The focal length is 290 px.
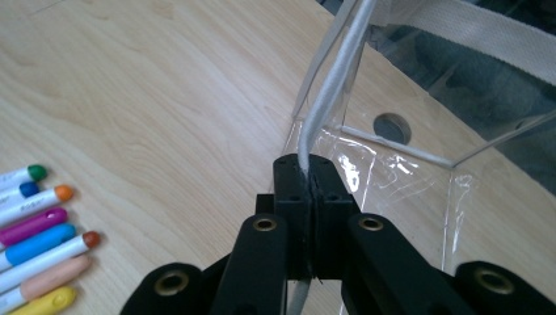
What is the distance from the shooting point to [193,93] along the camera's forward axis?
0.326 meters

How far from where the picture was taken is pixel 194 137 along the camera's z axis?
30.6cm

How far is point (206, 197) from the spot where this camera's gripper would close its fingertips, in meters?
0.192

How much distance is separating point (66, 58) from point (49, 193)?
0.538 ft

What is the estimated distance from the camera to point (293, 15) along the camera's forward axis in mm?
396

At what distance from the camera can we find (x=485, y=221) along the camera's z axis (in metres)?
0.318

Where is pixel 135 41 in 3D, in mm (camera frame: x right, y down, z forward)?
(-171, -140, 342)

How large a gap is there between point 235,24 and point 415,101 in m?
0.256

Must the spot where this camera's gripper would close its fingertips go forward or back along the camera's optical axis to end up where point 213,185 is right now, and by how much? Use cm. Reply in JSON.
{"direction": "forward", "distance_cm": 17.7}

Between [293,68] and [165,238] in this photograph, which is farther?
[293,68]

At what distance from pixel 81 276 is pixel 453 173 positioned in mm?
396

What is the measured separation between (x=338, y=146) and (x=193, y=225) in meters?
0.179

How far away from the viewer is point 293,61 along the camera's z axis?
365 millimetres

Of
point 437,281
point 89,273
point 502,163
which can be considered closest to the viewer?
point 437,281

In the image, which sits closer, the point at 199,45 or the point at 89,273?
the point at 89,273

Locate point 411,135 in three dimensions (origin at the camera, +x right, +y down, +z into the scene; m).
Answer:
(0.163, -0.027, 0.347)

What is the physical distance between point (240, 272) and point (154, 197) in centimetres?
24.9

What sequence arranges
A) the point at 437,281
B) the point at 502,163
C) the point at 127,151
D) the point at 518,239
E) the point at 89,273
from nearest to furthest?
the point at 437,281, the point at 89,273, the point at 127,151, the point at 518,239, the point at 502,163

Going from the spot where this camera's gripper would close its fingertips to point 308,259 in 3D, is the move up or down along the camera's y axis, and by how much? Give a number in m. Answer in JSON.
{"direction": "down", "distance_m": 0.022}

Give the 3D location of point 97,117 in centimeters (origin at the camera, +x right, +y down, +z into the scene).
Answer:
(-19.0, -4.2, 29.9)

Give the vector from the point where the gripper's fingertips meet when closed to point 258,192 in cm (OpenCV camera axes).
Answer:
(-2.8, 2.9, 18.1)

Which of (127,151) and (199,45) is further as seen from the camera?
(199,45)

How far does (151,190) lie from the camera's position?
0.279 metres

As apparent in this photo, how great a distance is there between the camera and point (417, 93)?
375mm

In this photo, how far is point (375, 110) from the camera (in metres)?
0.354

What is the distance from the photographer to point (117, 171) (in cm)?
28.1

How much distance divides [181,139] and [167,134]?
0.017 meters
